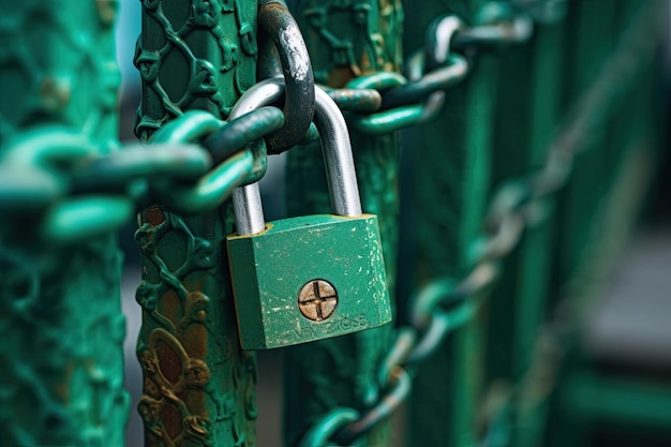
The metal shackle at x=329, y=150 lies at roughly 0.421 m from the camera.
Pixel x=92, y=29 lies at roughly 0.338 m from the camera.
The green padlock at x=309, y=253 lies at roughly 0.398 m from the camera.
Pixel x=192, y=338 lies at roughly 0.408 m from the camera.
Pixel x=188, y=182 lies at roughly 0.341 m from the camera.
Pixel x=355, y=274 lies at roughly 0.405 m from the camera.
